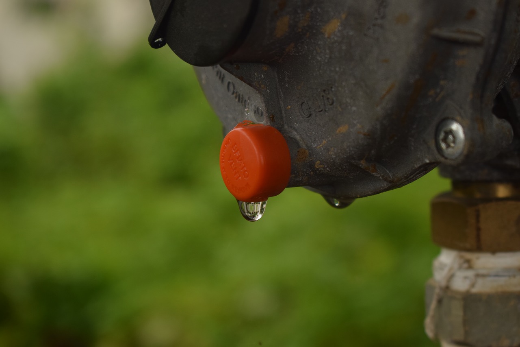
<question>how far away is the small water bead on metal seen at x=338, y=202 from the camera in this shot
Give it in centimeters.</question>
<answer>23.2 cm</answer>
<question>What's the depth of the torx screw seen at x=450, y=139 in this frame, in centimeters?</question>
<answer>18.8 cm</answer>
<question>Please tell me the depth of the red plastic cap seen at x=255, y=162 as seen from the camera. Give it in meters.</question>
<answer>0.200 m</answer>
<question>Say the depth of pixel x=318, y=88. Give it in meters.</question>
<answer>0.198 m</answer>
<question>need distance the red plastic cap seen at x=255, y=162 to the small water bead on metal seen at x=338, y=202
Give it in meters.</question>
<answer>0.040 m</answer>
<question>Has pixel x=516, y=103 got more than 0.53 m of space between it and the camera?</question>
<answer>no</answer>
